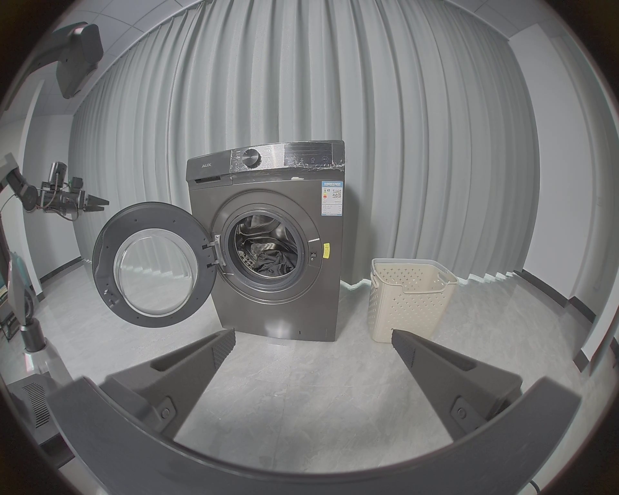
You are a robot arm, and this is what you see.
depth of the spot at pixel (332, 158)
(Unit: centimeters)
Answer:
46.9 cm or so.
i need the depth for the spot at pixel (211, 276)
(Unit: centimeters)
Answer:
I'd estimate 60.2 cm.
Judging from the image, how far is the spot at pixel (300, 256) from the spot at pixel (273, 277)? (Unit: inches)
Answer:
Close to 7.9 in.
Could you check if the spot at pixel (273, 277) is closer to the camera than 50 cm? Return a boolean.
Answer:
False
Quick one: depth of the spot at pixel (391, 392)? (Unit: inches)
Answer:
Depth: 18.7 in.
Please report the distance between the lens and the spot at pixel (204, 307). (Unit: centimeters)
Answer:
Close to 96.6 cm.
